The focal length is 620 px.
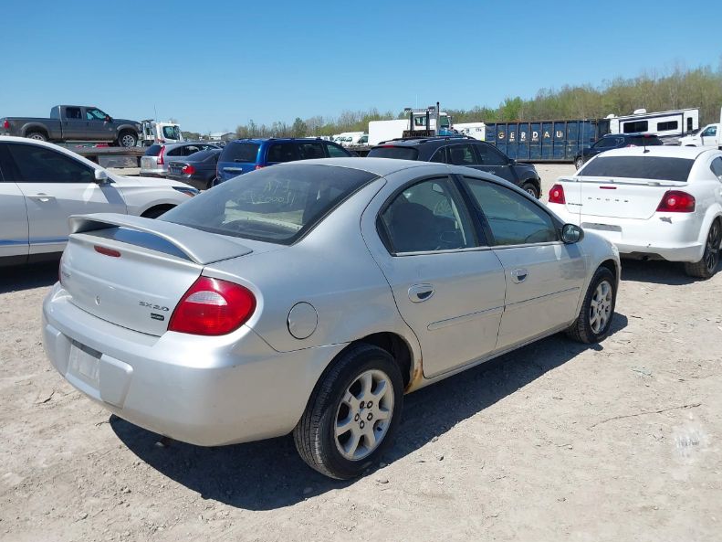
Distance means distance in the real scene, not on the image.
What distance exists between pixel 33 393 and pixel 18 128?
25834 millimetres

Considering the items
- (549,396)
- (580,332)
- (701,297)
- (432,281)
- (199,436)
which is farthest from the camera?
(701,297)

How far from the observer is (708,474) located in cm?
328

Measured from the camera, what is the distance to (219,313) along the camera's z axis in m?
2.64

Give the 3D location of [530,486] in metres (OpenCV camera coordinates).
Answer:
(0.88, 1.11, 3.17)

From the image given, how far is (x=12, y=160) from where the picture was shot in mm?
7133

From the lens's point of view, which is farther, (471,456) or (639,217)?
(639,217)

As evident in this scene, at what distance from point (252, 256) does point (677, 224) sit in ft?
19.8

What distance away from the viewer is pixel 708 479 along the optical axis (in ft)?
10.6

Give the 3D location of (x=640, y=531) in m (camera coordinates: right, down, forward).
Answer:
(1.28, 1.19, 2.80)

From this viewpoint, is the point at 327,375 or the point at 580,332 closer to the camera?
the point at 327,375

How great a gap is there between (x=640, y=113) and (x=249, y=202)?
38548 millimetres

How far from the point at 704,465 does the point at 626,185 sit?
4794mm

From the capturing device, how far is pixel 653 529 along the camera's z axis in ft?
9.25

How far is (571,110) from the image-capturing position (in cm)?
7558

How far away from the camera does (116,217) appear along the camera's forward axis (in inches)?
134

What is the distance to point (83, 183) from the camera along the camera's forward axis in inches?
301

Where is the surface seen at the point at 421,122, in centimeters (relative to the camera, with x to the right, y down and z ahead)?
(340, -838, 3474)

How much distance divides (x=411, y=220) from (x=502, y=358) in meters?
1.93

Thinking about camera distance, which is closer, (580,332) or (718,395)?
(718,395)

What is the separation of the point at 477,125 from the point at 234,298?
44.0 metres

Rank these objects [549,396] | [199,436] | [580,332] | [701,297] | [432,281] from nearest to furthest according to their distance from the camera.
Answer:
1. [199,436]
2. [432,281]
3. [549,396]
4. [580,332]
5. [701,297]

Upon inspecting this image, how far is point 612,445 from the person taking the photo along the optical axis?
11.8 ft
